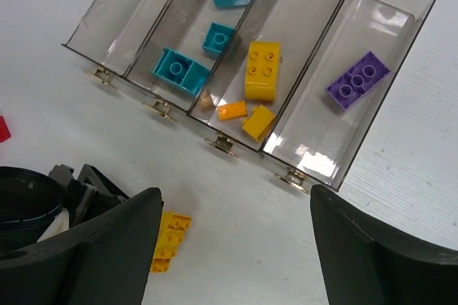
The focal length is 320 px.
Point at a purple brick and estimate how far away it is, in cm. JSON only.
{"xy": [358, 79], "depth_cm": 33.6}
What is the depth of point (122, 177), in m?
0.374
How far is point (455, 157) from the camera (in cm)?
33.2
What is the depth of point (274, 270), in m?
0.339
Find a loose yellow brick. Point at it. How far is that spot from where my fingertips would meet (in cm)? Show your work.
Where the fingertips would meet: at (235, 193), depth ≈ 14.9 cm
Loose yellow brick: at (170, 238), depth ≈ 31.6 cm
Forward = object depth − fingertip depth = 31.6 − 14.9 = 16.7 cm
Right of the fingertips ≈ -7.0 cm
Down from the fingertips ≈ 6.7 cm
Straight-line distance = √(forward² + right² + down²) = √(16.7² + (-7.0)² + 6.7²) = 19.3 cm
